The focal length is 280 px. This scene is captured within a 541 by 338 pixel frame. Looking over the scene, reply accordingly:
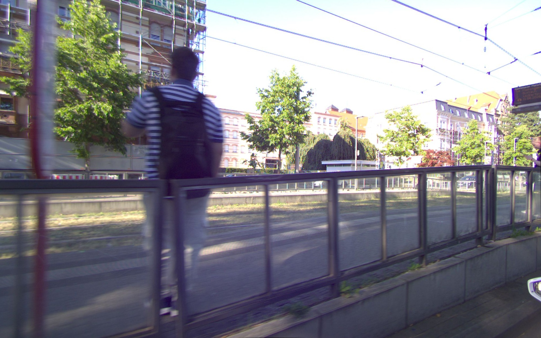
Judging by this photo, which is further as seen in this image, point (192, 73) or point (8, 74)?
point (192, 73)

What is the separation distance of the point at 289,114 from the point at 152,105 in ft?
76.6

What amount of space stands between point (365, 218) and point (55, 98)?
24.6m

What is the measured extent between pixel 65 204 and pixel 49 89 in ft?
39.6

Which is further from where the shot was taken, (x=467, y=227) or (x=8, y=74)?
(x=467, y=227)

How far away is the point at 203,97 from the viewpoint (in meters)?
1.80

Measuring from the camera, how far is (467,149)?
45.1 meters

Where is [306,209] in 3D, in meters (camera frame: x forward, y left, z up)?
(9.65, -1.19, -1.29)

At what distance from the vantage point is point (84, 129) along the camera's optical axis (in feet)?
61.3

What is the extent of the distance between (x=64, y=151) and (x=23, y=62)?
23267 mm

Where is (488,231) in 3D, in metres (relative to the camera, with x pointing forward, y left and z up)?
(3.58, -2.78, -0.74)

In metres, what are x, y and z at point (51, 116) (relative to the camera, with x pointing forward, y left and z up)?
(16.70, 13.27, 3.18)

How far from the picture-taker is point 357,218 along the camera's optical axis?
15.7 ft

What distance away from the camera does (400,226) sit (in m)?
4.21

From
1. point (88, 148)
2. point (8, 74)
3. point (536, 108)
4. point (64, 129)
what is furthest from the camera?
point (88, 148)

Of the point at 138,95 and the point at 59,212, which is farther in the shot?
the point at 59,212

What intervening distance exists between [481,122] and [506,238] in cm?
9063

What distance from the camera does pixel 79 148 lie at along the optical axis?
18.4 meters

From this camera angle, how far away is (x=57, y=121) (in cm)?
1654

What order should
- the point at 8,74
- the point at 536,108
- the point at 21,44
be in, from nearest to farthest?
the point at 8,74 < the point at 21,44 < the point at 536,108

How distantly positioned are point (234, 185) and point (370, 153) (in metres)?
52.2

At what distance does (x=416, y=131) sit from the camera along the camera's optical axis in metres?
36.5

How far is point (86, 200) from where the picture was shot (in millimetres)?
8580
